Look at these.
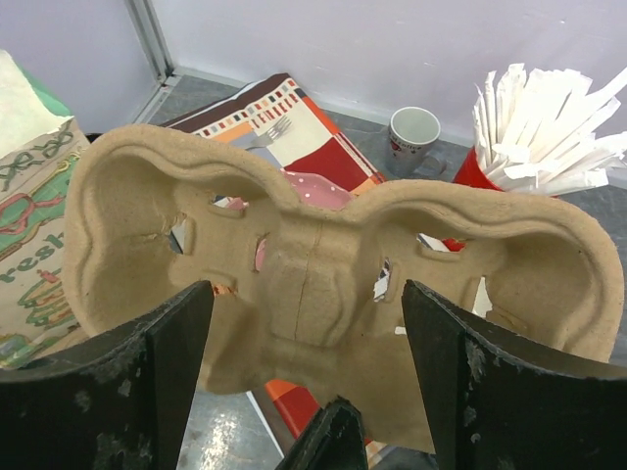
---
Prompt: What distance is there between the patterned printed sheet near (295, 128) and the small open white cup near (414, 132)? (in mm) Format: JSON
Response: {"value_mm": 189}

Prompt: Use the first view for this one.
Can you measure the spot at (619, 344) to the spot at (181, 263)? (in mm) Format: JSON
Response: {"value_mm": 541}

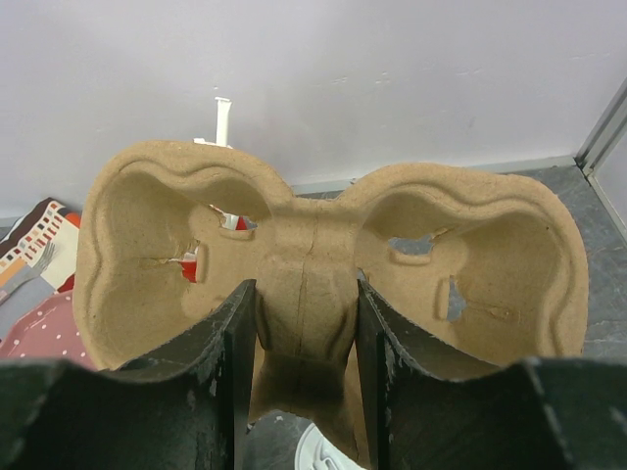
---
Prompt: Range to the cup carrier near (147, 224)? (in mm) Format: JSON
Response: {"value_mm": 170}

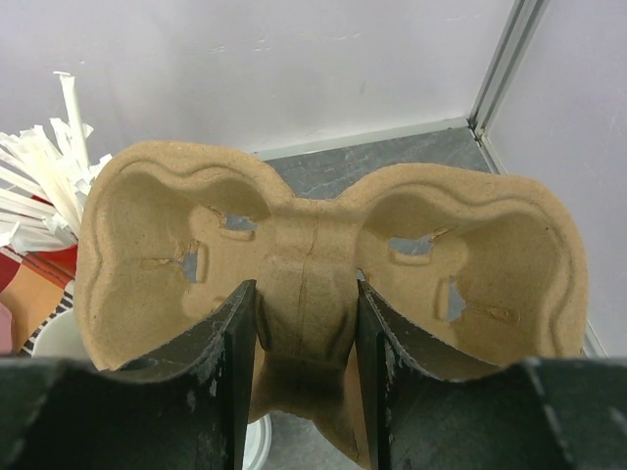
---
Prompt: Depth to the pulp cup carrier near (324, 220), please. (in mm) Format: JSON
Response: {"value_mm": 132}

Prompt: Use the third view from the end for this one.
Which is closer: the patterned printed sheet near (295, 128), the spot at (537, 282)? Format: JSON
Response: {"value": "spot at (537, 282)"}

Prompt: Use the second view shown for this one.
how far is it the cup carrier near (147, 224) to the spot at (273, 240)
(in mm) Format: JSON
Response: {"value_mm": 69}

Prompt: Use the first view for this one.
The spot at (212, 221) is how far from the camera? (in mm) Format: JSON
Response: {"value_mm": 178}

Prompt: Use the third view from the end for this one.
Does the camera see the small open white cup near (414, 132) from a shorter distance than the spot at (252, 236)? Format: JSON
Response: {"value": false}

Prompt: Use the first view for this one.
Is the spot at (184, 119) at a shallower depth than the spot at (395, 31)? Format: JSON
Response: {"value": false}

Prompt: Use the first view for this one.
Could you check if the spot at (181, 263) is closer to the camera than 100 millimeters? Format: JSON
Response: {"value": false}

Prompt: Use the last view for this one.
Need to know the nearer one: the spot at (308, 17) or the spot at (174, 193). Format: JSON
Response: {"value": "spot at (174, 193)"}

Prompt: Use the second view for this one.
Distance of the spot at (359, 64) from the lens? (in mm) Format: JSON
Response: {"value_mm": 508}

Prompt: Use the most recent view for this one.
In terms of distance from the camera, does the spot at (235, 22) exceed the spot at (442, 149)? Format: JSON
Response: {"value": false}

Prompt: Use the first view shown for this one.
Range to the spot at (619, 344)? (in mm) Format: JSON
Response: {"value_mm": 470}

